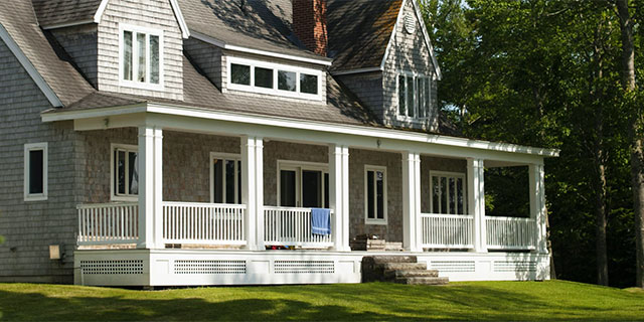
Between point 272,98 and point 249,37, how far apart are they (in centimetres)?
245

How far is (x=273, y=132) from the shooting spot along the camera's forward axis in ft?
81.4

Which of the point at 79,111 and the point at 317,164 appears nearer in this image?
the point at 79,111

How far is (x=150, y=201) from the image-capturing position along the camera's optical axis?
21891 mm

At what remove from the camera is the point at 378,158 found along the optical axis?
31.5 metres

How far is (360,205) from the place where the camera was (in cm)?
3086

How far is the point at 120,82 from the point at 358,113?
29.8ft

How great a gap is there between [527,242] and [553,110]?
504cm

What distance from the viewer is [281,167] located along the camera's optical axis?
28656mm

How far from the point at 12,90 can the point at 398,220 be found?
43.4 feet

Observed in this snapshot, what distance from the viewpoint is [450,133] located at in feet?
113

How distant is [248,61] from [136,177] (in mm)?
5436

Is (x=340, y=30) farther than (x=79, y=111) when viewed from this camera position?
Yes

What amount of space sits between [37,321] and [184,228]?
5926mm

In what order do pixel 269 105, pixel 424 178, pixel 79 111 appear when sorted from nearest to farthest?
1. pixel 79 111
2. pixel 269 105
3. pixel 424 178

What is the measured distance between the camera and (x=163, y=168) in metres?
25.1

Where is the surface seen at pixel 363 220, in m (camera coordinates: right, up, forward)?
(1.27, -1.81, 30.88)

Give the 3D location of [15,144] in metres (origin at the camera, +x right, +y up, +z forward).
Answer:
(-7.21, 0.39, 23.97)

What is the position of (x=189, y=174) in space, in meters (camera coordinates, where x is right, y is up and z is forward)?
(-3.36, -0.34, 25.88)

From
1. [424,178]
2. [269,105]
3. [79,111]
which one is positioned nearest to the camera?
[79,111]

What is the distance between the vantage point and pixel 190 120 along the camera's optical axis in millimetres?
22938

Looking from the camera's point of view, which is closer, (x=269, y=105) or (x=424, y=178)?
(x=269, y=105)

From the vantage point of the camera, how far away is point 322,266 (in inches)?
1013
